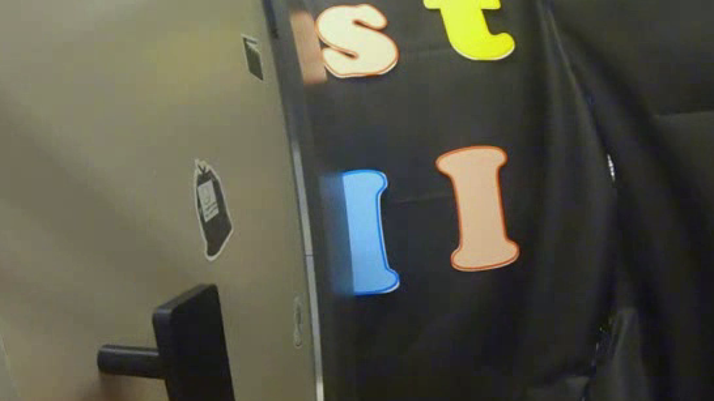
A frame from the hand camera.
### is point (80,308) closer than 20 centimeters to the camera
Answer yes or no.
yes

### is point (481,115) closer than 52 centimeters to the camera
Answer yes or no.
no

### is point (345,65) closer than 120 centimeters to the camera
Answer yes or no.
yes

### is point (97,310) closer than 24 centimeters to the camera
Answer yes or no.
yes

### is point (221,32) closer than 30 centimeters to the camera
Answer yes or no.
yes

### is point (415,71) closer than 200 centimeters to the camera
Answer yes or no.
yes

